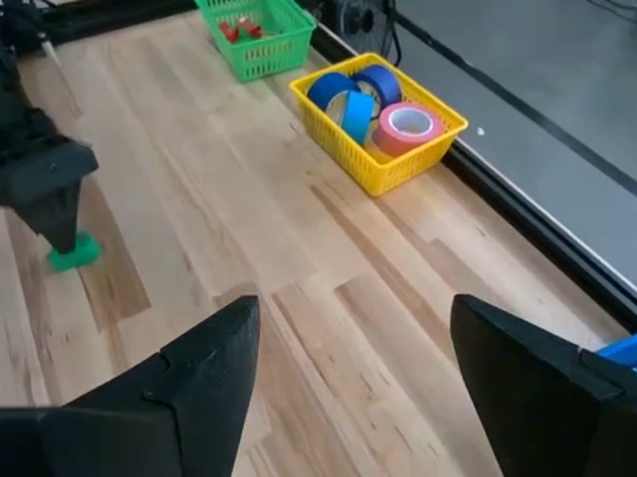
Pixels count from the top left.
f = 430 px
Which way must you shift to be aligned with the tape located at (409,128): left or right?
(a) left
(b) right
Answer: (b)
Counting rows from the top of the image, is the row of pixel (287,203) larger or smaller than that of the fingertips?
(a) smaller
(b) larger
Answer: (a)
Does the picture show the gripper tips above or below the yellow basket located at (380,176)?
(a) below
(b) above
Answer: (a)
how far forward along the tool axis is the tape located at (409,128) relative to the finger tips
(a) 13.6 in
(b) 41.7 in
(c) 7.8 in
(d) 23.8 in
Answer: (a)
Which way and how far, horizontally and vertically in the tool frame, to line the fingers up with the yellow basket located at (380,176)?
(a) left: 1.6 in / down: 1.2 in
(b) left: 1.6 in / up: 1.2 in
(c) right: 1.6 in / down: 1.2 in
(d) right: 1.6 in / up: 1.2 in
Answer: (c)
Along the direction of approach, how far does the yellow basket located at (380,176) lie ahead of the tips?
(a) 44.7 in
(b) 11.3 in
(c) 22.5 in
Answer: (b)
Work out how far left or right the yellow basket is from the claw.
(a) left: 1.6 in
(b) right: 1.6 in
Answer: (b)
